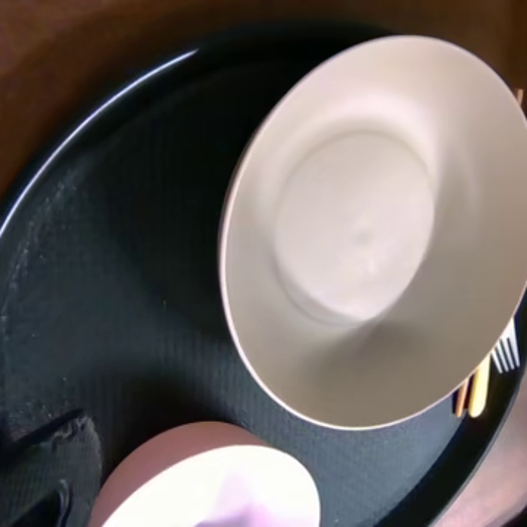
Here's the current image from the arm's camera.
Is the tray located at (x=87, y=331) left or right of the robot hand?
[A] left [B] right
[A]

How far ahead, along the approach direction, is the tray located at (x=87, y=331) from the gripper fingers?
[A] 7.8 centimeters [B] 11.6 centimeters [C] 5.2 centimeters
[B]

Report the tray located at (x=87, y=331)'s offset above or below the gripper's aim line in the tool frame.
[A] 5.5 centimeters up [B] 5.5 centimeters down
[B]

